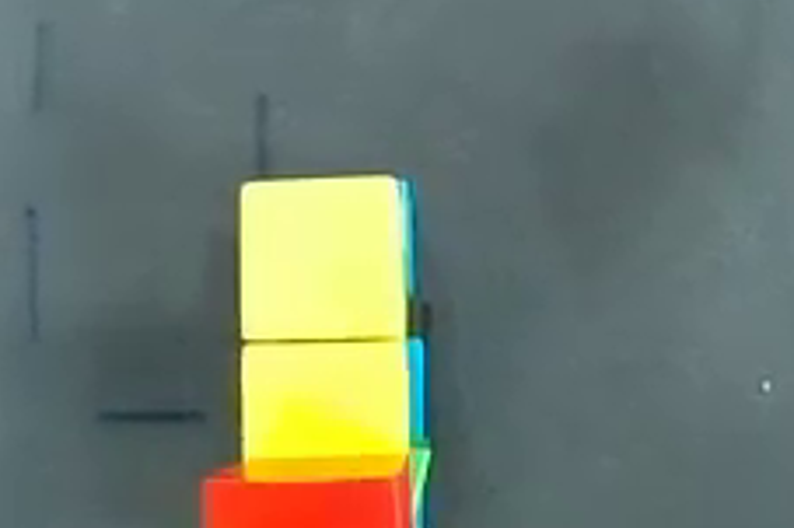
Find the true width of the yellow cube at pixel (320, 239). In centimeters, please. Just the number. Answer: 3.2
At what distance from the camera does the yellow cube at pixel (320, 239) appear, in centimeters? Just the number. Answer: 13.8
